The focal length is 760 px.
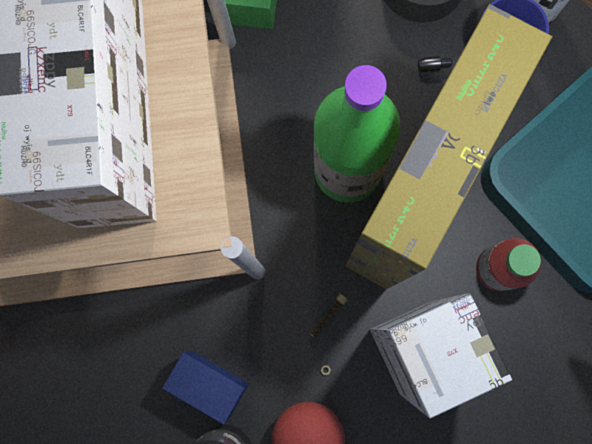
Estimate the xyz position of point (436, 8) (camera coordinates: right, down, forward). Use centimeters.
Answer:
(15.6, -23.6, 83.8)

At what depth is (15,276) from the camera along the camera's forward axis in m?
0.580

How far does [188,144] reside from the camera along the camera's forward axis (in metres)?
0.591

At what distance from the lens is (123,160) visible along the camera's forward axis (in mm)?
491

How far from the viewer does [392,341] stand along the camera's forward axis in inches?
24.58

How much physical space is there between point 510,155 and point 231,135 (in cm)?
31.3

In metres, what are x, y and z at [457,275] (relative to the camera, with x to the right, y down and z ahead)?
(0.178, 0.059, 0.834)

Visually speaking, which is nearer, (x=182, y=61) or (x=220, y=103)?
(x=182, y=61)

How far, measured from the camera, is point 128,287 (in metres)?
0.829

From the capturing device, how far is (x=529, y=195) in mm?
841

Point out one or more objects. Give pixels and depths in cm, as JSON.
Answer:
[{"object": "bottle", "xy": [354, 136], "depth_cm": 62.6}, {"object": "bolt", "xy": [331, 312], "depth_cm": 82.3}, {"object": "plug", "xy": [434, 64], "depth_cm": 85.1}, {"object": "box", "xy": [441, 354], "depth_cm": 60.9}]

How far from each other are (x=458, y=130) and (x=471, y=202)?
309 mm

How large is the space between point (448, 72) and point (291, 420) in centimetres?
42.4

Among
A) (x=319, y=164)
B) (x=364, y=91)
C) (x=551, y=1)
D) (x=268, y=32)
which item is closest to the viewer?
(x=364, y=91)

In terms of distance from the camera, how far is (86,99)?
44.1cm

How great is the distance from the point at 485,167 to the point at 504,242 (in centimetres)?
10.8

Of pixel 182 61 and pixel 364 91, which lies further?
pixel 182 61

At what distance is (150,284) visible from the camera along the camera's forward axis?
32.61 inches
